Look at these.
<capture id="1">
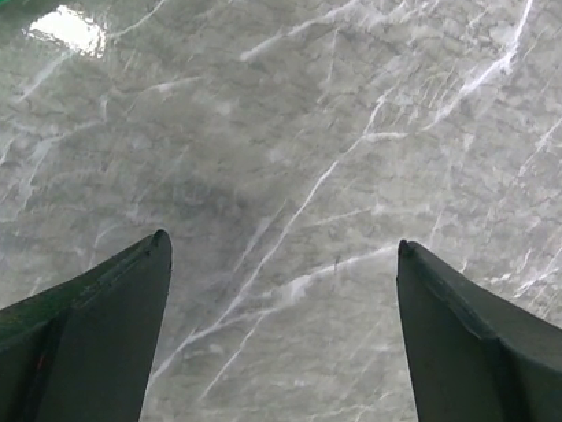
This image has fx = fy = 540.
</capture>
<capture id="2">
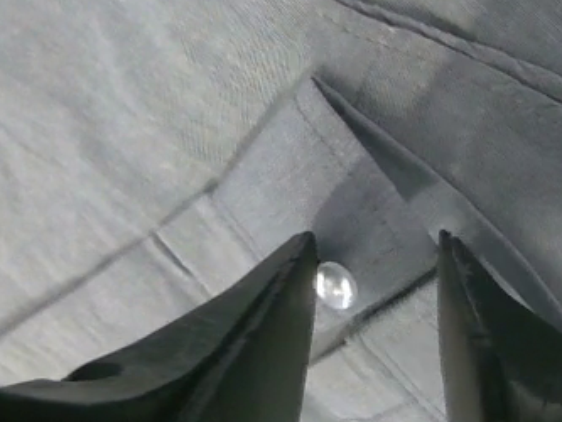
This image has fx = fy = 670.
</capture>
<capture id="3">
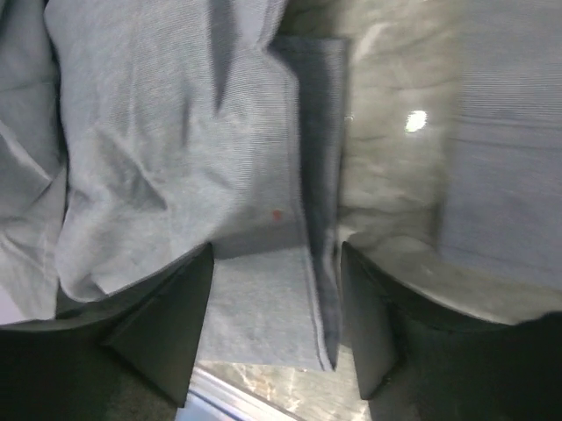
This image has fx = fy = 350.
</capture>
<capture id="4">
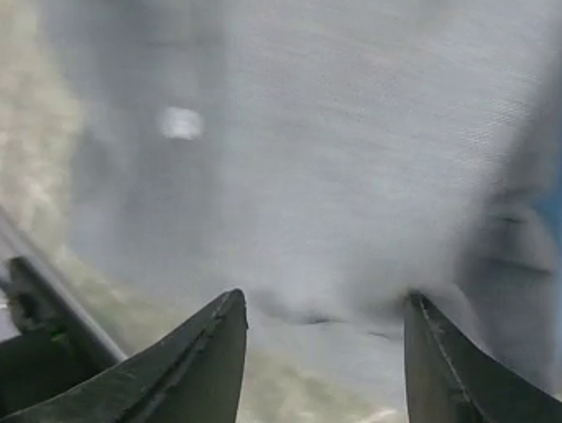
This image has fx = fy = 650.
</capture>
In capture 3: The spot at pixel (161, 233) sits 16.8 cm from the camera.
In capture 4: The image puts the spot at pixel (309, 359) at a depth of 22.7 cm.
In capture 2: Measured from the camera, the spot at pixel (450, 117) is 14.5 cm away.
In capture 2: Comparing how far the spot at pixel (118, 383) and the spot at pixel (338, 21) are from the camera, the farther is the spot at pixel (338, 21).
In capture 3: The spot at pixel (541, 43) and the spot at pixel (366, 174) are 6.0 cm apart.
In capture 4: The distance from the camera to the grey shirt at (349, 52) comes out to 17.5 cm.
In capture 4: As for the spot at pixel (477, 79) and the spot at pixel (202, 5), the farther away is the spot at pixel (202, 5).
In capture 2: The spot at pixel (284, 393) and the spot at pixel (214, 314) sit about 2.0 cm from each other.
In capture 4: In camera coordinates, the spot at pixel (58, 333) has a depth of 48.1 cm.
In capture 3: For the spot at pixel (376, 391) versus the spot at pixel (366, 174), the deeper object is the spot at pixel (366, 174).
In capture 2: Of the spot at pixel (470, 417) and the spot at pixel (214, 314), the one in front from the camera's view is the spot at pixel (470, 417).
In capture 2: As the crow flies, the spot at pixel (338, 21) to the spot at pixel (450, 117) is 3.3 cm.
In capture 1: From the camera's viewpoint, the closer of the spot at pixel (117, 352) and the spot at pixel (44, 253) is the spot at pixel (117, 352).
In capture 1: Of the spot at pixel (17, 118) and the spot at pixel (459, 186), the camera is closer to the spot at pixel (17, 118).
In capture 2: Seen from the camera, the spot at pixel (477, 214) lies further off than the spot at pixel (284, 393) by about 4.0 cm.
